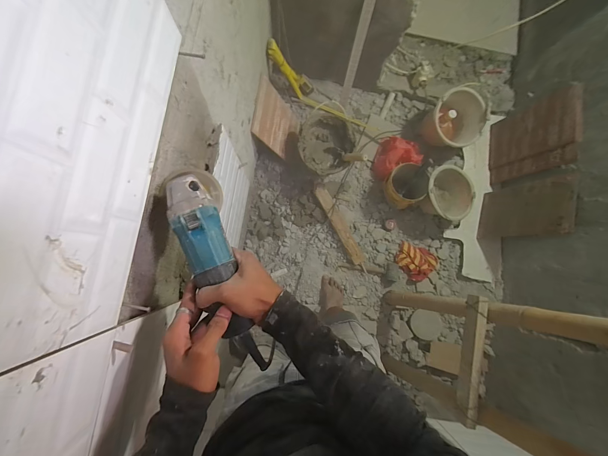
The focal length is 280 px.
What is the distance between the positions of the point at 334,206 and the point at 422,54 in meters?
0.915

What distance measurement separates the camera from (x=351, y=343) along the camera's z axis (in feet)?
2.216

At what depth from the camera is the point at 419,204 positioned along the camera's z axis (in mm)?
1293

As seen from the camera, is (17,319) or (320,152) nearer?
(17,319)

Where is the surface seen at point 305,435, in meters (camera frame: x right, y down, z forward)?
(0.003, 0.271, 0.363)

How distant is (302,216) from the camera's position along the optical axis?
1341 millimetres

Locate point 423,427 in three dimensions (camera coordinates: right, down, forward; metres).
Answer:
(0.138, 0.230, 0.321)

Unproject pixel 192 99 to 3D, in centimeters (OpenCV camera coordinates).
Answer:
(-20.2, -23.4, 50.7)

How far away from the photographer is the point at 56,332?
0.826 feet

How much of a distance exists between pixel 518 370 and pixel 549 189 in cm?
74.5

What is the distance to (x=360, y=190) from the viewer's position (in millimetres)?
1414

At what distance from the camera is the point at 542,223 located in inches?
43.66

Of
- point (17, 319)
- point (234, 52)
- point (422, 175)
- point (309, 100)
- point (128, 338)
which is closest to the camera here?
point (17, 319)

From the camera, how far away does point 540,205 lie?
44.18 inches

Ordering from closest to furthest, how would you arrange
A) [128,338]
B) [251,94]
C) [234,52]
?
1. [128,338]
2. [234,52]
3. [251,94]

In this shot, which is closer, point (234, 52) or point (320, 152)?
point (234, 52)

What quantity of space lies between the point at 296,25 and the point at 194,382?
1.235 meters

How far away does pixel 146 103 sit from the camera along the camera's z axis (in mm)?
333

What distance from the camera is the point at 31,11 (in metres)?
0.187

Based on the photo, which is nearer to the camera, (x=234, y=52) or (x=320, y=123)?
(x=234, y=52)

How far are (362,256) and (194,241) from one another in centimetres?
105.1

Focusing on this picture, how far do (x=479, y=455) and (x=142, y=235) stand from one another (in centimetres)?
114.0

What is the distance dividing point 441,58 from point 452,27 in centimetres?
12.7
